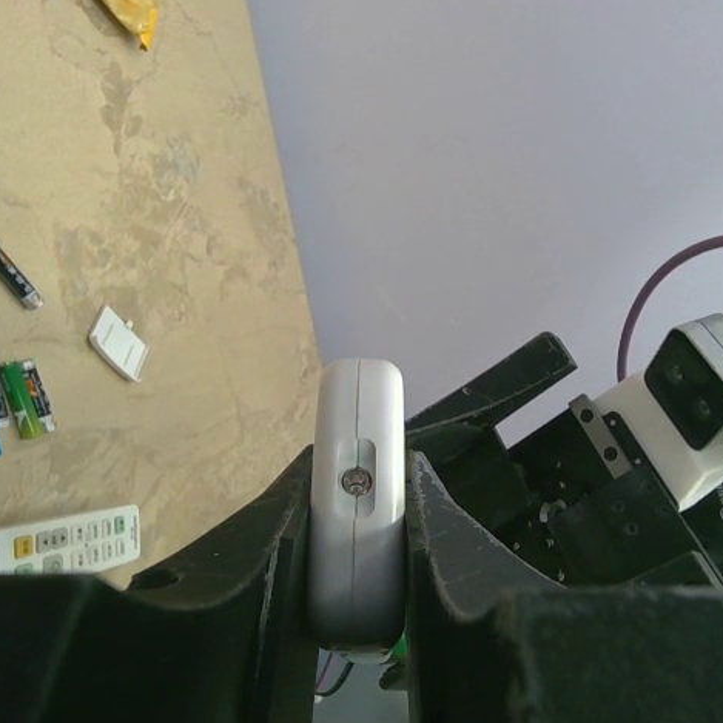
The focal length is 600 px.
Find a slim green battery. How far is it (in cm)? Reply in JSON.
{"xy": [13, 378], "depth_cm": 31.8}
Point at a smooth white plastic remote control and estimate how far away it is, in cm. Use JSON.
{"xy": [102, 540], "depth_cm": 35.0}
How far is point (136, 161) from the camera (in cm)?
45.3
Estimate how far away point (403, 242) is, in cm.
75.1
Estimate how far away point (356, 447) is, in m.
0.110
